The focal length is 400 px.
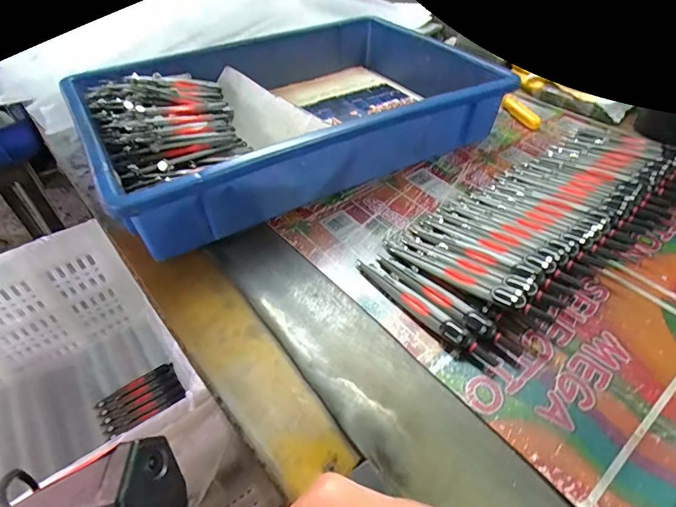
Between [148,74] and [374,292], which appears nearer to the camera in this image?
[374,292]

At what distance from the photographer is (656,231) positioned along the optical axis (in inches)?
14.19

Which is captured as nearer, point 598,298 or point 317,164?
point 598,298

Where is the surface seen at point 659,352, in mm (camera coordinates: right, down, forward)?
(222, 68, 278)

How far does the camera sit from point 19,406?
0.612m

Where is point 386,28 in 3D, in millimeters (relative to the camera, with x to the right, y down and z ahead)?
(66, -310, 554)

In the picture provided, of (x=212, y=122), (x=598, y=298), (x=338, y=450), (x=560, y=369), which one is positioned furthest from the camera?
(x=212, y=122)

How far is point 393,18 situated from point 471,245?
481 mm

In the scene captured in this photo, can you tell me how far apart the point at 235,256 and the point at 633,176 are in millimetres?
380

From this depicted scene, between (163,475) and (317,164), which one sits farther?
(317,164)

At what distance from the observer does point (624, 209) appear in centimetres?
34.2

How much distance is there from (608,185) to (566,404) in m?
0.231

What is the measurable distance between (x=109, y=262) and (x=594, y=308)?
23.87 inches

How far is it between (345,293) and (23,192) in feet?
2.927

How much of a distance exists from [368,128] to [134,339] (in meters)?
0.536

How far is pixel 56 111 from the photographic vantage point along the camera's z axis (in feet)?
1.450

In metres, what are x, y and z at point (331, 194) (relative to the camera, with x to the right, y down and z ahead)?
(-0.006, -0.059, 0.403)

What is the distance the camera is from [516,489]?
21.9 centimetres

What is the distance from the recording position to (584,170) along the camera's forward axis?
0.401m

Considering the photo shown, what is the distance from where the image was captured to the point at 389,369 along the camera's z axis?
27.1cm

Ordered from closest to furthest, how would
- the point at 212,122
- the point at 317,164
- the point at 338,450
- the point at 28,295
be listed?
the point at 338,450 < the point at 317,164 < the point at 212,122 < the point at 28,295

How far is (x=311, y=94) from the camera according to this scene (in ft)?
1.824

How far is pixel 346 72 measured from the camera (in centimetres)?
62.2
